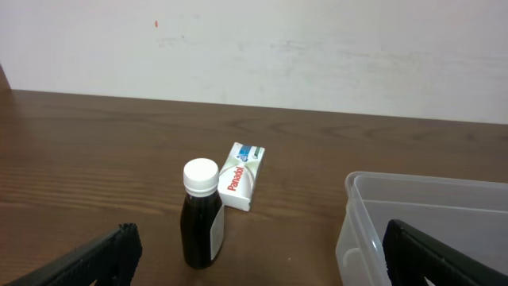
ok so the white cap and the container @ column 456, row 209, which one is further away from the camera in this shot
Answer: Looking at the white cap and the container @ column 456, row 209, the one further back is the container.
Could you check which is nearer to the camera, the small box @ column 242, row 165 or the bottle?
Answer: In the depth comparison of the small box @ column 242, row 165 and the bottle, the closer one is the bottle.
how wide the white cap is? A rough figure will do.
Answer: A grasp on the white cap requires a jaw opening of about 29 millimetres.
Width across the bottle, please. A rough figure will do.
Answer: The width across the bottle works out to 39 millimetres.
